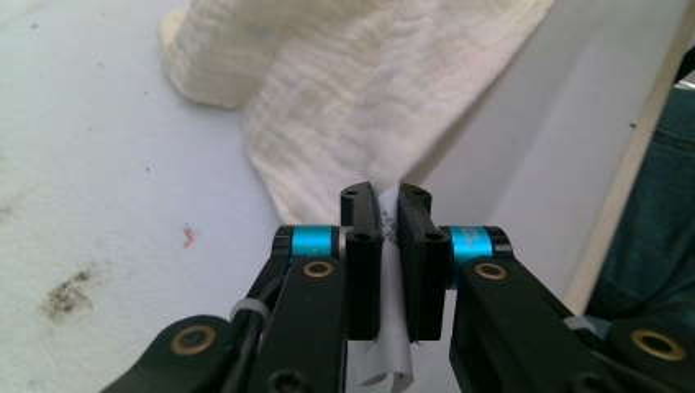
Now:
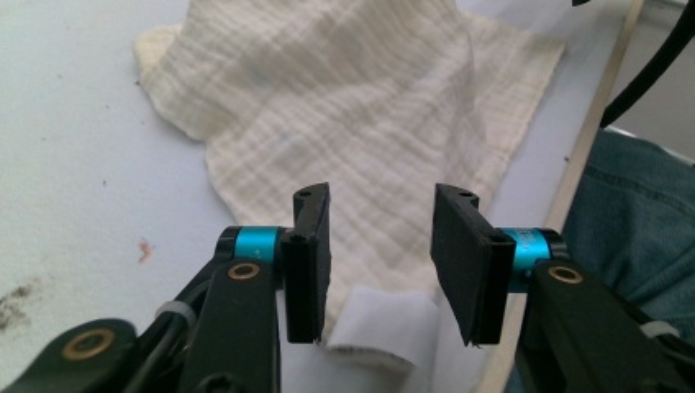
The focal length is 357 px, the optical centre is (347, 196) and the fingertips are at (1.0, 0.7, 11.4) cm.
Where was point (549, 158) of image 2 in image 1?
[612, 124]
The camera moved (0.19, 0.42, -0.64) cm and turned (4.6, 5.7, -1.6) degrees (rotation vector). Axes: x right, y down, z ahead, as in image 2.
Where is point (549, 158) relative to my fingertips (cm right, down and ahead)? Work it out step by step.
Same point in image 1: (612, 124)
Lens distortion: small
Without the rotation = (612, 124) rotated by (-4.6, -5.7, 1.6) degrees = (559, 163)
Disparity in x = 559 - 549 = 10 px
Pixels from centre = 559 - 347 = 212 px
Depth = (focal length * move right - pixels from centre * move ahead) / disparity = (357 * 0.19 - 212 * (-0.64)) / 10 = (67.83 - (-135.68)) / 10 = 203.51 / 10 = 20.4 cm
Right of the camera = (x - centre x) * depth / focal length = (549 - 347) * 20.4 / 357 = 11.5 cm
Down from the camera = (y - centre y) * depth / focal length = (158 - 196) * 20.4 / 357 = -2.2 cm
From the fingertips = (right, down, depth) - fingertips = (11.5, -2.2, 20.4) - (1.0, 0.7, 11.4) = (10.5, -2.9, 9.0) cm
Is that point where the fingertips would close? no
